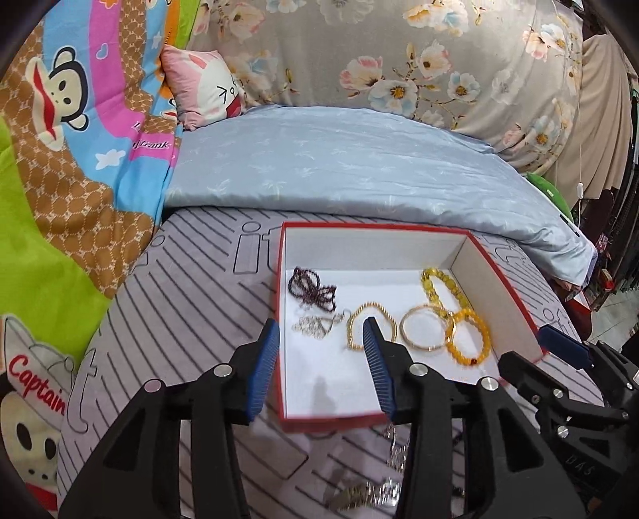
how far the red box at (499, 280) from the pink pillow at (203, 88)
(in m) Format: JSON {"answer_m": 0.927}
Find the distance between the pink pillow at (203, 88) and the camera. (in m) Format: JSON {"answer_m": 0.610}
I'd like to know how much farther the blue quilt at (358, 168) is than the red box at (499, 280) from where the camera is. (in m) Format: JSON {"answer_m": 0.244}
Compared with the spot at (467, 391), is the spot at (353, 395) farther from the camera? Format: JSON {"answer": true}
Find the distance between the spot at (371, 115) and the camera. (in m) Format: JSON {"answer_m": 0.906}
